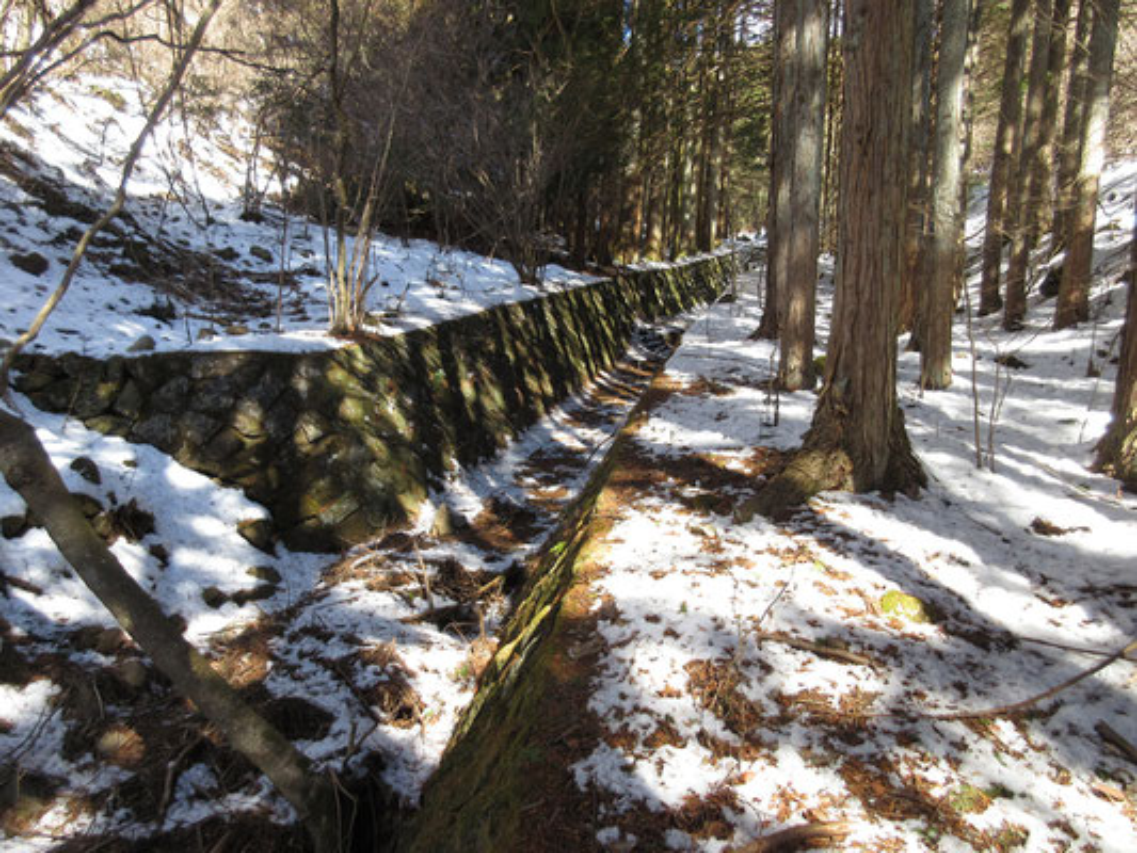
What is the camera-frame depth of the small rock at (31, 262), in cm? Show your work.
Edges: (11, 254), (48, 269)
Real size parallel to the image plane ≈ 34.0 cm
Size in the image = sqrt((48 - 11)^2 + (269 - 254)^2) = 40 px
Focal length ≈ 590 px
Depth = focal length * real size / size in the image = 590 * 34.0 / 40 = 501.5 cm
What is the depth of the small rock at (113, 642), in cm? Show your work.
Edges: (94, 641), (129, 641)
Real size parallel to the image plane ≈ 18.1 cm
Size in the image = 129 - 94 = 35 px
Depth = focal length * real size / size in the image = 590 * 18.1 / 35 = 305.1 cm
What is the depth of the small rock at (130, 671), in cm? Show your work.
Edges: (111, 668), (148, 668)
Real size parallel to the image plane ≈ 18.1 cm
Size in the image = 148 - 111 = 37 px
Depth = focal length * real size / size in the image = 590 * 18.1 / 37 = 288.6 cm
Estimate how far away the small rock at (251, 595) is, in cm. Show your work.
Edges: (231, 600), (277, 587)
Real size parallel to the image plane ≈ 31.0 cm
Size in the image = sqrt((277 - 231)^2 + (600 - 587)^2) = 48 px
Depth = focal length * real size / size in the image = 590 * 31.0 / 48 = 381.0 cm
